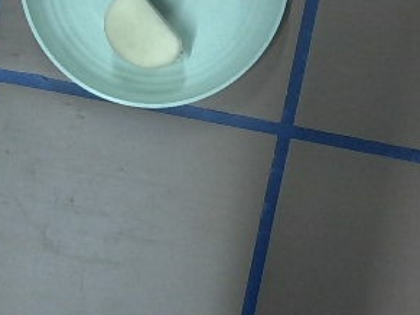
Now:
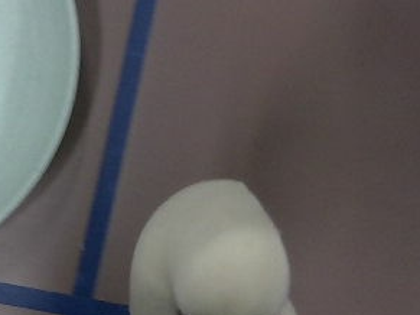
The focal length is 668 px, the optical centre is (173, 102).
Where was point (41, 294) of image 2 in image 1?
[261, 122]
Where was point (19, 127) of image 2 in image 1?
[250, 19]
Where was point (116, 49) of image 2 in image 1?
out of view
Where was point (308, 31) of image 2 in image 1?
out of view
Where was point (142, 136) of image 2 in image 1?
[323, 25]
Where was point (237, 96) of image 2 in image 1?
out of view
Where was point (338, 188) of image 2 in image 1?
out of view
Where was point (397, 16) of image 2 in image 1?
out of view
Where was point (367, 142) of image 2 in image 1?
out of view
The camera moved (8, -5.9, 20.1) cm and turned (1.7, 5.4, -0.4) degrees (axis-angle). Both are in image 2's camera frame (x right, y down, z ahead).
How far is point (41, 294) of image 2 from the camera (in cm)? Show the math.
In image 1: (261, 122)
Lens distortion: small
With the camera's turn undone = (261, 122) rotated by (-1.7, -5.4, 0.4) degrees = (197, 142)
Parallax in x = 197 − 41 = 156 px
Pixels from centre = 197 − 173 = 24 px
Depth = (focal length × move right − pixels from centre × move ahead) / parallax = (668 × 8 − 24 × 20.1) / 156 = (5344 − 482.4) / 156 = 4861.6 / 156 = 31.2 cm
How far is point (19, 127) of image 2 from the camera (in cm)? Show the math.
In image 1: (250, 19)
Lens distortion: small
With the camera's turn undone = (250, 19) rotated by (-1.7, -5.4, 0.4) degrees = (187, 40)
Parallax in x = 187 − 19 = 168 px
Pixels from centre = 187 − 173 = 14 px
Depth = (focal length × move right − pixels from centre × move ahead) / parallax = (668 × 8 − 14 × 20.1) / 168 = (5344 − 281.4) / 168 = 5062.6 / 168 = 30.1 cm
